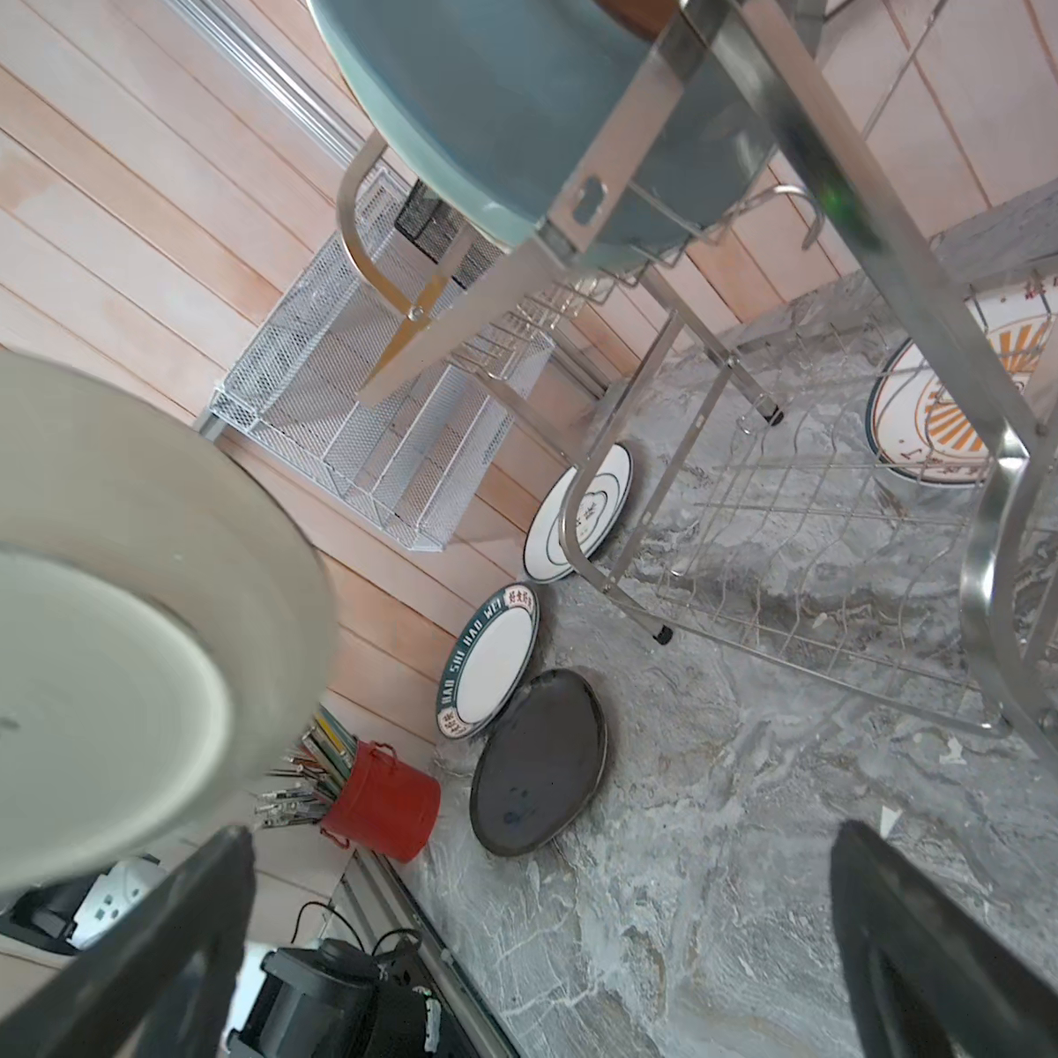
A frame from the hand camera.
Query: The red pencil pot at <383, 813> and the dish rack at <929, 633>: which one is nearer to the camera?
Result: The dish rack is closer.
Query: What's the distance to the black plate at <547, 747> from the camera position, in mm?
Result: It's 567 millimetres away.
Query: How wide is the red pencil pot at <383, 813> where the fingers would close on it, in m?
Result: It measures about 0.109 metres.
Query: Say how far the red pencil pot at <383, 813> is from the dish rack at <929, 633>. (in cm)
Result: Looks like 54.9 centimetres.
